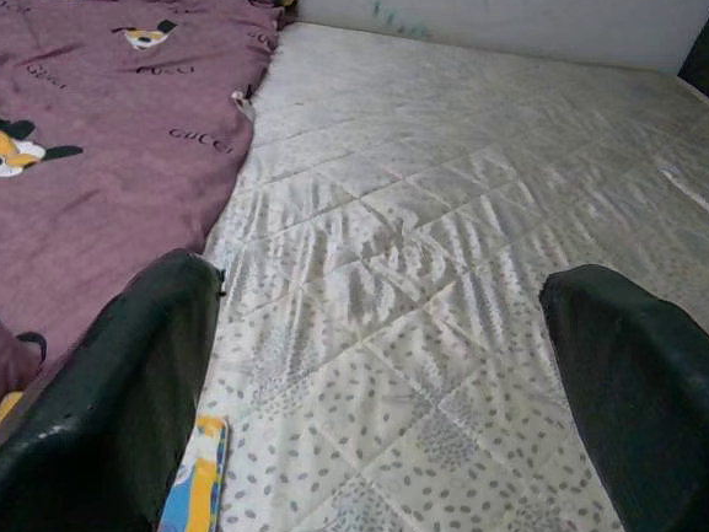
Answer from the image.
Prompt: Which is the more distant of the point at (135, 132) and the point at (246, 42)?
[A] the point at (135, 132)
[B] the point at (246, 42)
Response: [B]

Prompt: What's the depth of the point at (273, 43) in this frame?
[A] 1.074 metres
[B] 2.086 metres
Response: [A]

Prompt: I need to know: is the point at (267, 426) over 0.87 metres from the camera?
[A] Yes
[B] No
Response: [B]

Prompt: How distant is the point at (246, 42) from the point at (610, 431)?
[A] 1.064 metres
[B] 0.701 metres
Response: [A]

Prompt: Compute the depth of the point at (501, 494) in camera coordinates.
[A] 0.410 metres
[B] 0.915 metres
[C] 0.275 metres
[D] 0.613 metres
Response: [A]

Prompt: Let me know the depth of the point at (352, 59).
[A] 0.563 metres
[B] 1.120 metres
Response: [B]

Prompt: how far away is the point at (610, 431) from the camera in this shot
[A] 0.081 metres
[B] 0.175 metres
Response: [A]

